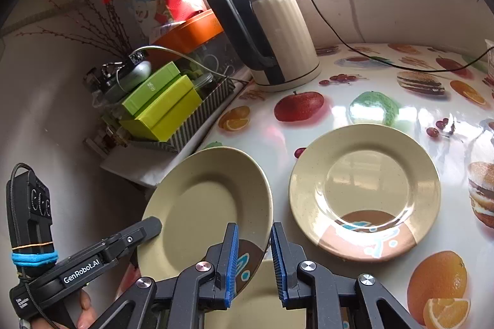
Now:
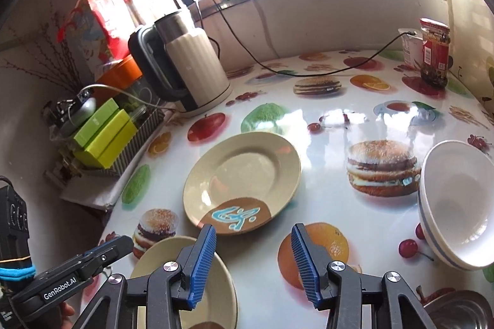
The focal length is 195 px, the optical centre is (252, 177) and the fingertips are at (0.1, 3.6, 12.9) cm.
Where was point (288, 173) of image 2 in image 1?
[425, 187]
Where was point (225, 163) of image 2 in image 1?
[344, 159]
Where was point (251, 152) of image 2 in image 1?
[376, 151]
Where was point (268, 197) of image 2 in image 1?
[405, 215]
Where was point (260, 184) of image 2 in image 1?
[394, 196]
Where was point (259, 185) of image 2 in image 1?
[392, 197]
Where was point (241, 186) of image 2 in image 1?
[369, 194]
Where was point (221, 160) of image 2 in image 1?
[338, 153]
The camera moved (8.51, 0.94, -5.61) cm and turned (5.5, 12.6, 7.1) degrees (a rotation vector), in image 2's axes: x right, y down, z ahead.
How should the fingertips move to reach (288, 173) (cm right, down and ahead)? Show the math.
Match in image 1: (425, 187)
Lens distortion: too large to triangulate
Depth ≈ 20.7 cm
Right of the camera = (x - centre x) × depth / focal length = (288 - 252) × 20.7 / 195 = 3.8 cm
Down from the camera = (y - centre y) × depth / focal length = (173 - 177) × 20.7 / 195 = -0.4 cm
From the fingertips = (right, down, depth) - fingertips = (3.8, -0.4, 20.7) - (0.1, 3.6, 12.9) = (3.7, -4.0, 7.8) cm
Is that point where the fingertips would close? no
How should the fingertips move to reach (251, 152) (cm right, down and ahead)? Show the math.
Match in image 1: (376, 151)
Lens distortion: too large to triangulate
Depth ≈ 25.6 cm
Right of the camera = (x - centre x) × depth / focal length = (251 - 252) × 25.6 / 195 = -0.1 cm
Down from the camera = (y - centre y) × depth / focal length = (152 - 177) × 25.6 / 195 = -3.3 cm
From the fingertips = (right, down, depth) - fingertips = (-0.1, -3.3, 25.6) - (0.1, 3.6, 12.9) = (-0.2, -6.9, 12.7) cm
Is that point where the fingertips would close? no
